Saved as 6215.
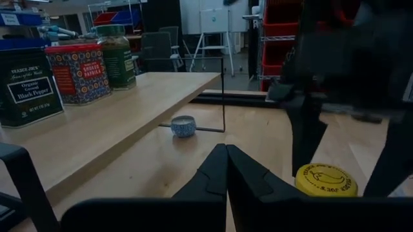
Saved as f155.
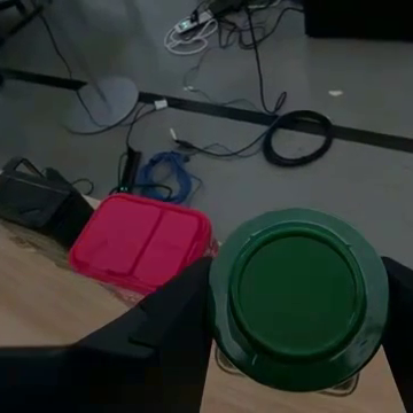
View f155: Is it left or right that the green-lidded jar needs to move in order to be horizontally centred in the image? left
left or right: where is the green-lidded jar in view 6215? left
